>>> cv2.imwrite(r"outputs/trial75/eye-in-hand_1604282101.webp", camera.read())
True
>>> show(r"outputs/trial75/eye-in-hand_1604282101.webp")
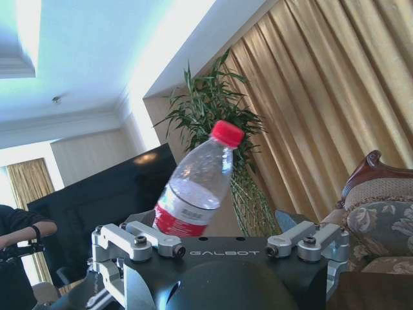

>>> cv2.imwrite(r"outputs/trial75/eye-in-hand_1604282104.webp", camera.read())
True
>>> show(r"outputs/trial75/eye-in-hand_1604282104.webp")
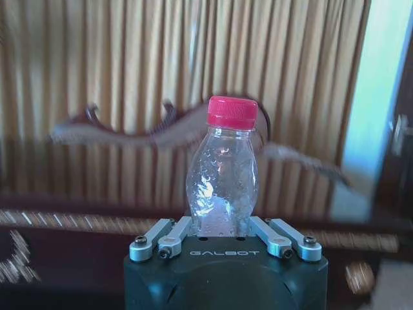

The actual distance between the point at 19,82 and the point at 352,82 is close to 10.3 feet.
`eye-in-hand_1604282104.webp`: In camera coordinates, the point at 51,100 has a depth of 7.8 feet.
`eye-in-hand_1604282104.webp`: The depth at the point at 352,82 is 8.0 feet.
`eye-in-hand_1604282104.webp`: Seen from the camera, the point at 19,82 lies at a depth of 7.6 feet.
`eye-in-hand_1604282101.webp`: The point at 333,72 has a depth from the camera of 6.7 feet.
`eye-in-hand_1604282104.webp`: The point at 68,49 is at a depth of 7.5 feet.
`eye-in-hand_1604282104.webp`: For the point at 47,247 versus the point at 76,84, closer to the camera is the point at 47,247.
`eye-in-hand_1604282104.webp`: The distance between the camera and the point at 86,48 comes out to 7.6 feet.
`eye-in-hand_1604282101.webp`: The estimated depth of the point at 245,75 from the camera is 8.8 feet.
